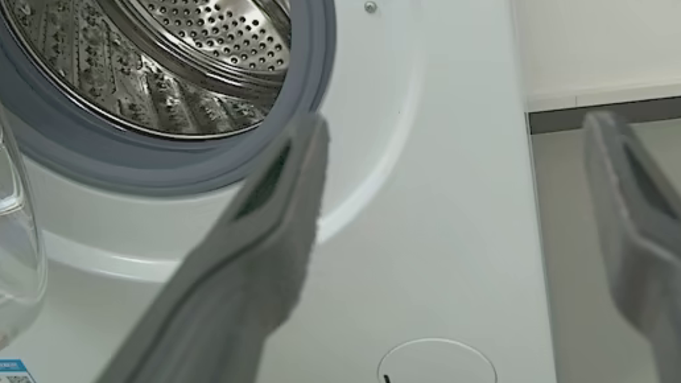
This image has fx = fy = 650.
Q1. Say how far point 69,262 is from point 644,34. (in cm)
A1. about 87.2cm

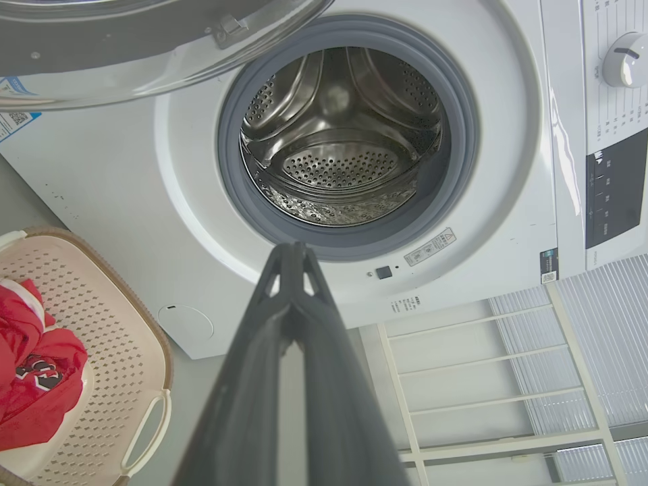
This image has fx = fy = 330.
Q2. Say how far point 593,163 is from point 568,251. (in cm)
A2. about 13.6cm

